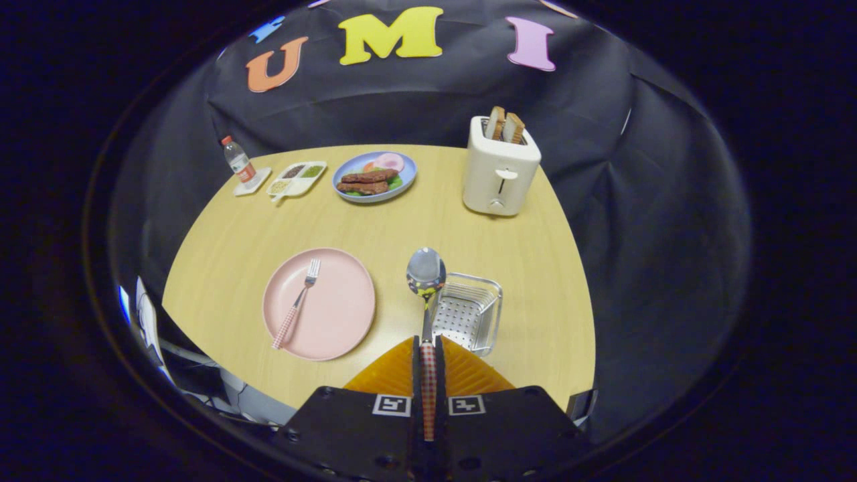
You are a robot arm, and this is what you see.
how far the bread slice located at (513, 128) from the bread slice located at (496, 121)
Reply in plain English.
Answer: 3.7 centimetres
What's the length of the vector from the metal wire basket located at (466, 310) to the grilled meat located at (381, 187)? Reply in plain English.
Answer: I'd say 31.7 centimetres.
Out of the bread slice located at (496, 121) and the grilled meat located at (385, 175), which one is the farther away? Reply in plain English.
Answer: The grilled meat, by depth.
